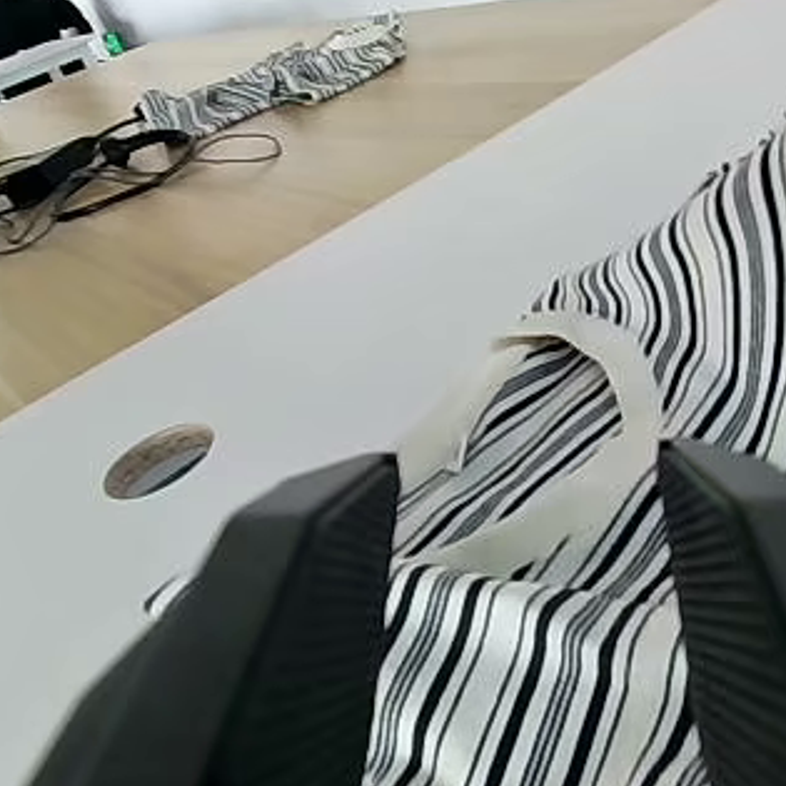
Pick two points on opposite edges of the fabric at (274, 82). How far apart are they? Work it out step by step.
Physical size ≈ 31.1 cm
Opposite edges: (147, 125), (403, 40)
Size in the image = √((403 - 147)² + (125 - 40)²) = 270 px
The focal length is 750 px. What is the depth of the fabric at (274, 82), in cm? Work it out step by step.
Distance = focal length × physical size / size in the image = 750 × 31.1 / 270 = 86.4 cm
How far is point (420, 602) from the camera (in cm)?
20.3
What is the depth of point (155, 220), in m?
0.65
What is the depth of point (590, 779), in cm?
16.3
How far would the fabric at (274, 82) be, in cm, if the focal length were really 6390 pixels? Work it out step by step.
Distance = focal length × physical size / size in the image = 6390 × 31.1 / 270 = 736.0 cm
